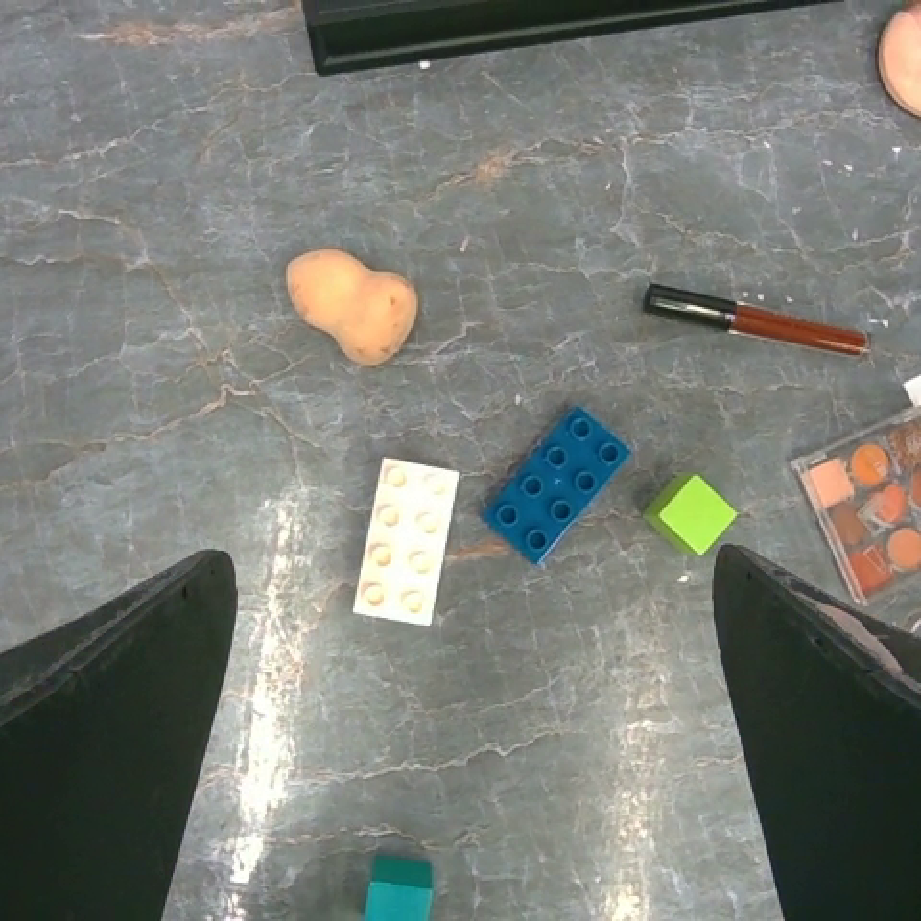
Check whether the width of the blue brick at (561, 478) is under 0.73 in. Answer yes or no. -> No
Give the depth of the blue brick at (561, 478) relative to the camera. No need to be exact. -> Seen from the camera, the blue brick at (561, 478) lies at a depth of 14 in.
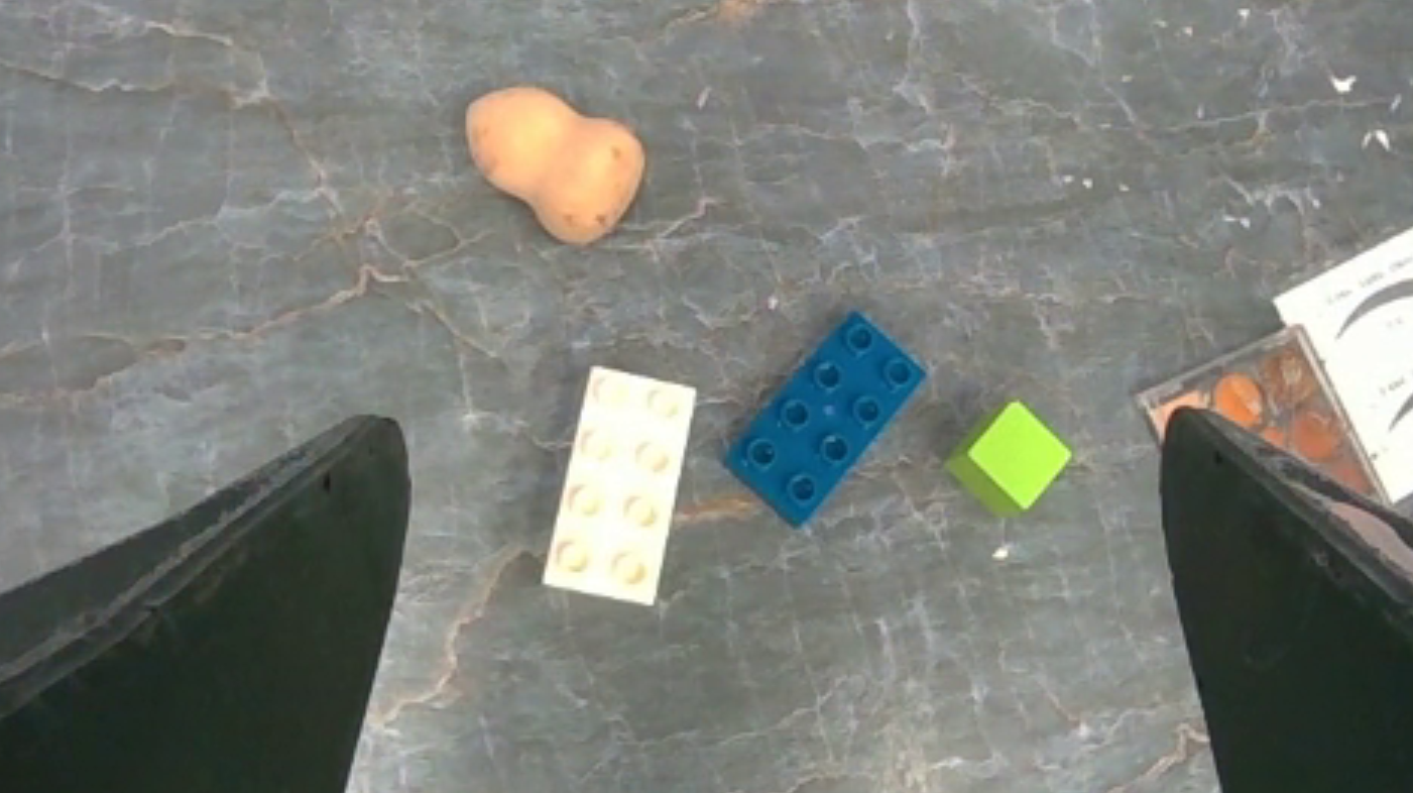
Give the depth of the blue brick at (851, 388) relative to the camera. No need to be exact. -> Seen from the camera, the blue brick at (851, 388) lies at a depth of 16 in.
